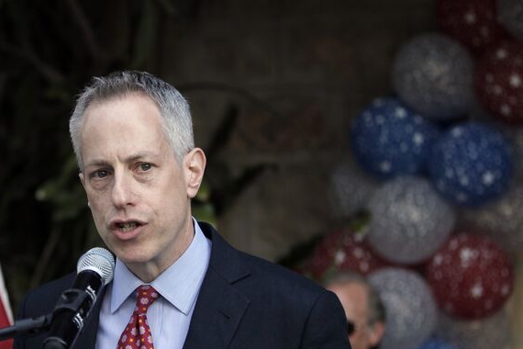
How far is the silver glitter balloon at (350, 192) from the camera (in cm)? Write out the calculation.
Edges: (348, 160), (348, 216)
True span ≈ 23.5 cm
Span in pixels = 216 − 160 = 56 px
Focal length ≈ 2200 px
Depth = focal length × true span / span in pixels = 2200 × 23.5 / 56 = 923.2 cm
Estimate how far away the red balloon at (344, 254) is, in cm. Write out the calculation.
Edges: (304, 267), (381, 260)
True span ≈ 31.7 cm
Span in pixels = √((381 − 304)² + (267 − 260)²) = 77 px
Depth = focal length × true span / span in pixels = 2200 × 31.7 / 77 = 905.7 cm
